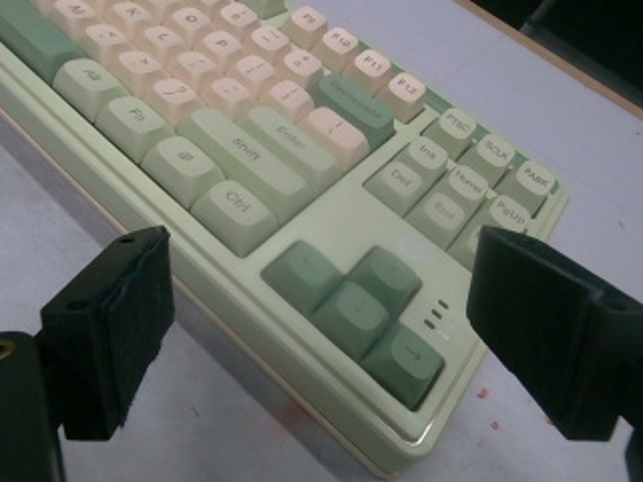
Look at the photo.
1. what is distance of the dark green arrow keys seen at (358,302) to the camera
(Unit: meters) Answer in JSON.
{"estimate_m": 0.126}
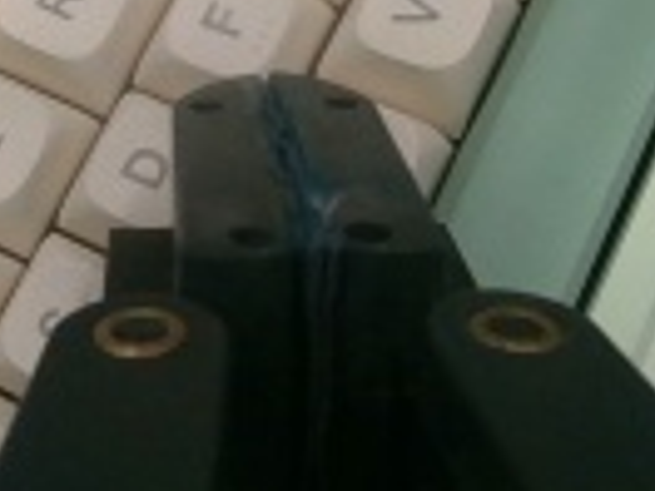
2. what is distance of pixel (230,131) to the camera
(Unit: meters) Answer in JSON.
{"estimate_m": 0.098}
